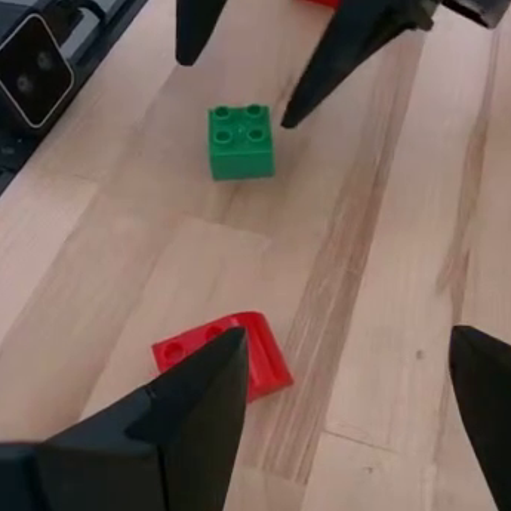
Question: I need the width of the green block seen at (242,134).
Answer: Roughly 0.029 meters

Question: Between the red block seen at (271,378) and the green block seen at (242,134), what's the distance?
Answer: Roughly 0.118 meters

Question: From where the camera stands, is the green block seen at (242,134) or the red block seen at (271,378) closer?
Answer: The red block

